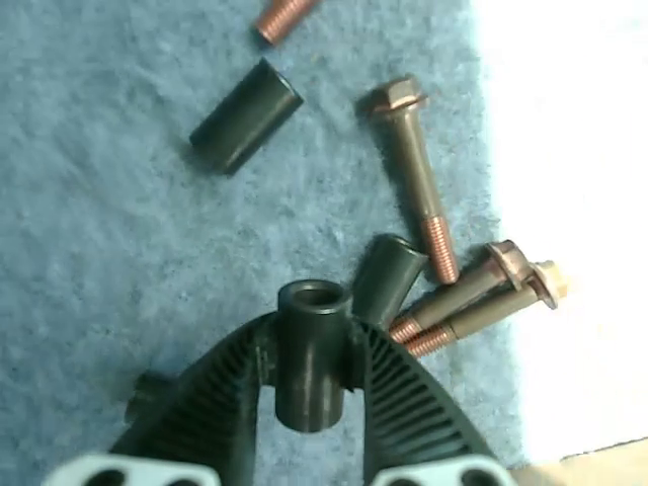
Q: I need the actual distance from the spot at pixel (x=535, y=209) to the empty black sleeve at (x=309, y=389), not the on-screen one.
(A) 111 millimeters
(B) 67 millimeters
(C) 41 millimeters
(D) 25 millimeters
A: (A)
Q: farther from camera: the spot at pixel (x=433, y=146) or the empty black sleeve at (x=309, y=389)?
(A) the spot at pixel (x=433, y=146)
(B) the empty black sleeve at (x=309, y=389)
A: (A)
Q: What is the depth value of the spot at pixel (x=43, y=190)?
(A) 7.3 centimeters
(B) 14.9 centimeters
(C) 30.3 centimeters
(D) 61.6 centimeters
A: (B)
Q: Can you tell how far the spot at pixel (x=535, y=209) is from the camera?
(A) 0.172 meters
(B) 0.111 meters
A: (A)
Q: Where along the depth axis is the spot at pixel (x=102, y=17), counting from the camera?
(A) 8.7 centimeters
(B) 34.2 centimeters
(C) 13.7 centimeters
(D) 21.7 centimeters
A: (C)
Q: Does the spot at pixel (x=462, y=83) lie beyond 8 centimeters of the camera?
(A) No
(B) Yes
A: (B)
